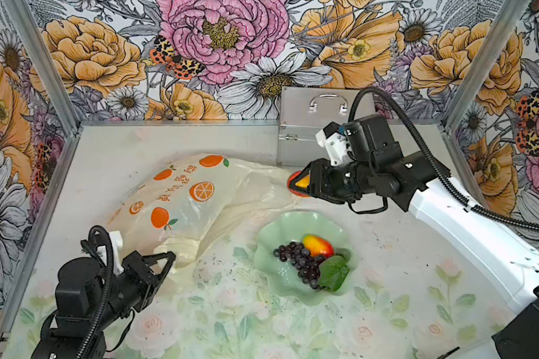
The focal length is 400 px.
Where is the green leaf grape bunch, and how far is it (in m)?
(326, 272), 0.848 m
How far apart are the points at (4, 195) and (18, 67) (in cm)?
32.2
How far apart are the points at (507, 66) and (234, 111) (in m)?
0.757
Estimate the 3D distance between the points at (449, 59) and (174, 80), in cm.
79.1
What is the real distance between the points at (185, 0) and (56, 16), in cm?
33.8
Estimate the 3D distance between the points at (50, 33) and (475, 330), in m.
1.238
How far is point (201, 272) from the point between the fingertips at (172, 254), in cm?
20.1
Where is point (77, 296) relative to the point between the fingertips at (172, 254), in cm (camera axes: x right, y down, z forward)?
-8.9, 0.5, -21.2
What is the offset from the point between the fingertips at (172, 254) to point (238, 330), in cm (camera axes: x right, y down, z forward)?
12.4, 18.3, 9.1
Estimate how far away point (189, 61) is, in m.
1.120
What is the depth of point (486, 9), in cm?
100.5
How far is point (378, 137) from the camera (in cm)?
61.8
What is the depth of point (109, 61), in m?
1.121
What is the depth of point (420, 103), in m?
1.246
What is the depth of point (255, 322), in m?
0.857
